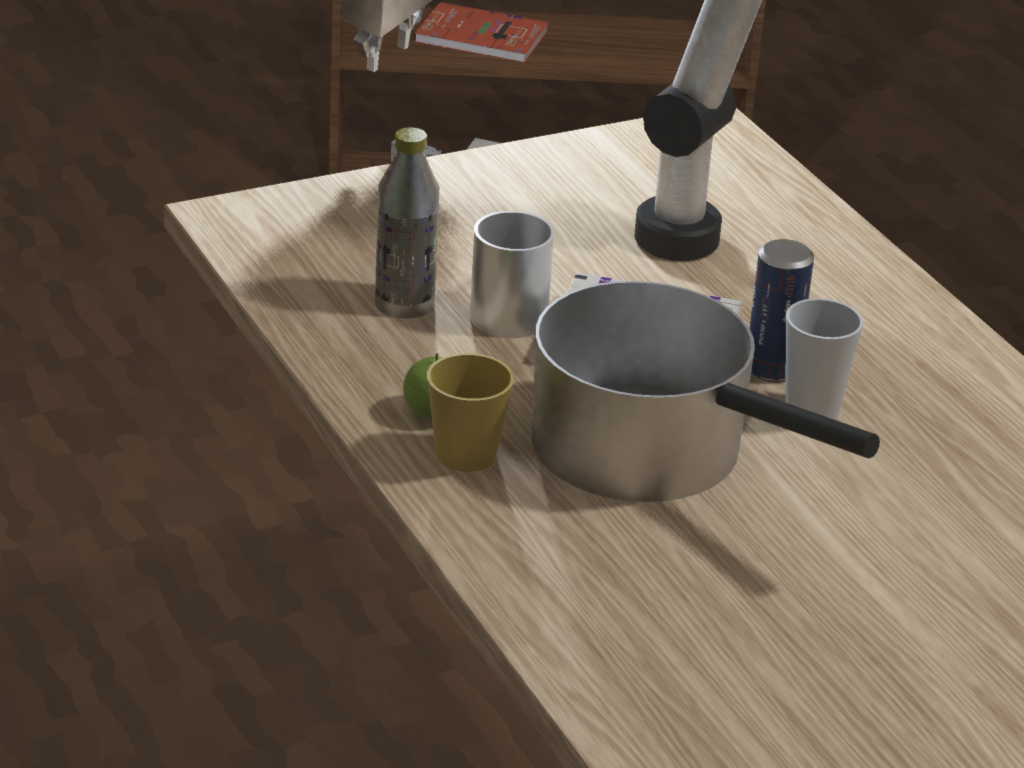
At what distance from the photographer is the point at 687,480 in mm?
2442

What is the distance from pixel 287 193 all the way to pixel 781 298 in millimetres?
601

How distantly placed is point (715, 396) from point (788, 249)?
0.235m

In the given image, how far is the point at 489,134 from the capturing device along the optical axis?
4.786m

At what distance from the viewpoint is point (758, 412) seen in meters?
2.369

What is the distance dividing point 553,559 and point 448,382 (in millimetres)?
216

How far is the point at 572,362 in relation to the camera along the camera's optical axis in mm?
2564

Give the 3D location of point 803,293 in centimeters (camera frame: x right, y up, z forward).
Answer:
(27.7, 8.6, 257.4)

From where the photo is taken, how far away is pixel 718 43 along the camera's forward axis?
267.8 cm

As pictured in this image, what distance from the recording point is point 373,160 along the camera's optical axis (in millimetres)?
4654

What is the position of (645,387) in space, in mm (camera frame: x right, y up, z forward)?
(128, -3, 2597)

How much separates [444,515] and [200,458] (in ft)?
5.043

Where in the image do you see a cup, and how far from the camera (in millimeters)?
[820,353], 2509 millimeters

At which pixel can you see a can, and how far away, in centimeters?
[774,302], 257.3 centimeters

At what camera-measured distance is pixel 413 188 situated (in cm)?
261.3

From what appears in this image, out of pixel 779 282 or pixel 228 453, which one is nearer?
pixel 779 282

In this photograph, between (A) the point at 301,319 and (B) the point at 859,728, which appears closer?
(B) the point at 859,728

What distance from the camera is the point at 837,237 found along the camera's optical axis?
2.872 metres

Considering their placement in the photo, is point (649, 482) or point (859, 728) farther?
point (649, 482)
